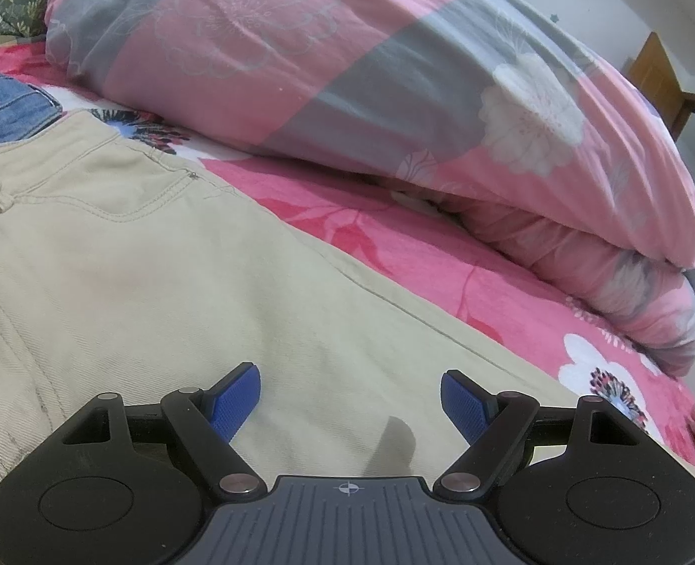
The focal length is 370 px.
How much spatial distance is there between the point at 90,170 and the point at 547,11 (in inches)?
104.66

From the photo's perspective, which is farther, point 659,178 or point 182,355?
point 659,178

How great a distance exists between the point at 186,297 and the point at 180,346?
0.091 ft

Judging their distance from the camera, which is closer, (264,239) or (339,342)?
(339,342)

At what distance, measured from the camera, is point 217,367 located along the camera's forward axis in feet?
0.459

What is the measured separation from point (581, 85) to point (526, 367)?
0.966 ft

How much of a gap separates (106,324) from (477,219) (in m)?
0.471

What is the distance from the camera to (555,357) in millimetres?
342

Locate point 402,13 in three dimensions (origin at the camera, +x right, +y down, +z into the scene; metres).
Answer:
(0.046, -0.226, 0.252)

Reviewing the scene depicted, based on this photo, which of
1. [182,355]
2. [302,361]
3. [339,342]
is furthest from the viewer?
[339,342]

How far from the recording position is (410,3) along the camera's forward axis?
0.824 ft

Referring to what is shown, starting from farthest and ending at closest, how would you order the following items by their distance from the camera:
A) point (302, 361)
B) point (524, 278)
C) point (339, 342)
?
1. point (524, 278)
2. point (339, 342)
3. point (302, 361)

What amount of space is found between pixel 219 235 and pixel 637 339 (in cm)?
76.5

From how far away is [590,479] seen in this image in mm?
55

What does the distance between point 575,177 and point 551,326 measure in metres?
0.177

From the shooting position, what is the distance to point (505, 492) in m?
0.057

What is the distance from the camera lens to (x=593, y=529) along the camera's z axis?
1.67 inches

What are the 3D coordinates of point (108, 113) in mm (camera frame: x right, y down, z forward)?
(-223, -158, 270)

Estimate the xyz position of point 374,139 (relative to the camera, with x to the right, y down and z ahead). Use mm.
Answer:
(25, -132, 328)

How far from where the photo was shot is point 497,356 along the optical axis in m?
0.265

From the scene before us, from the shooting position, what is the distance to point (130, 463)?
6.1 cm

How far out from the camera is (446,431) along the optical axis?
166 millimetres

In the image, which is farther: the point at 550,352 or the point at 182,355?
the point at 550,352
